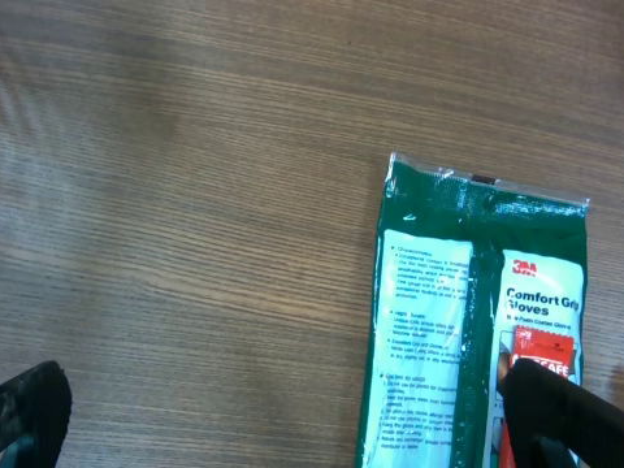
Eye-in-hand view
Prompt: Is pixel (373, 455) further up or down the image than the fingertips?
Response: In the image, pixel (373, 455) appears further down.

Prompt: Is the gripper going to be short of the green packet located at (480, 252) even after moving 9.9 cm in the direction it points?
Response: yes

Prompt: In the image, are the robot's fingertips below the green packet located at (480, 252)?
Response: Yes.

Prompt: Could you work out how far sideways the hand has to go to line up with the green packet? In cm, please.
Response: It comes to 10.9 cm to the right.

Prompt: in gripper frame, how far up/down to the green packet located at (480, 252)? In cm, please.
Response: Move 4.3 cm down.

